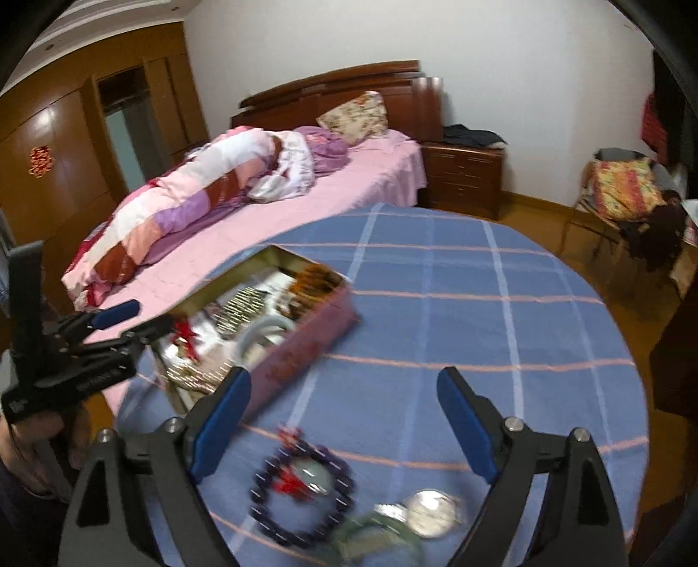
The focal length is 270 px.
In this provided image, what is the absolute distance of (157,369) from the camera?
0.197 meters

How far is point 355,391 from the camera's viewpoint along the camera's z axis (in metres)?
0.213

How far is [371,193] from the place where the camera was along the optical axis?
39.50 inches

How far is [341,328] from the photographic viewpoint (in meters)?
0.261

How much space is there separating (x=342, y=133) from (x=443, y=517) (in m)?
1.792

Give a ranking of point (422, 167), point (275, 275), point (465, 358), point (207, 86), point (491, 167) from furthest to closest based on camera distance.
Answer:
point (207, 86) → point (422, 167) → point (491, 167) → point (275, 275) → point (465, 358)

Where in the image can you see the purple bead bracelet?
[301,497]

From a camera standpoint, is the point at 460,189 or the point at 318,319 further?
the point at 460,189

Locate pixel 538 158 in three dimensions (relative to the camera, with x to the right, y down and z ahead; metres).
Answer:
(1.402, -0.994, 1.312)

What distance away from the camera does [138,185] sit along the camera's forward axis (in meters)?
2.525

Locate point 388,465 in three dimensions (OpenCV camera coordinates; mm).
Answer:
(34, 118, 161)

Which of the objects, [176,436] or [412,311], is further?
[412,311]

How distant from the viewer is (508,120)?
125.6cm

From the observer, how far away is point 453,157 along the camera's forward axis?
53.11 inches

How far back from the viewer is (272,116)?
187.5 cm

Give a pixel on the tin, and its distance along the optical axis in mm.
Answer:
(301,344), 225 mm

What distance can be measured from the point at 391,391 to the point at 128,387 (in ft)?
0.952

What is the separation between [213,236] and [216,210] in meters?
0.171

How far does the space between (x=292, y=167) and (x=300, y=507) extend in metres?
1.123
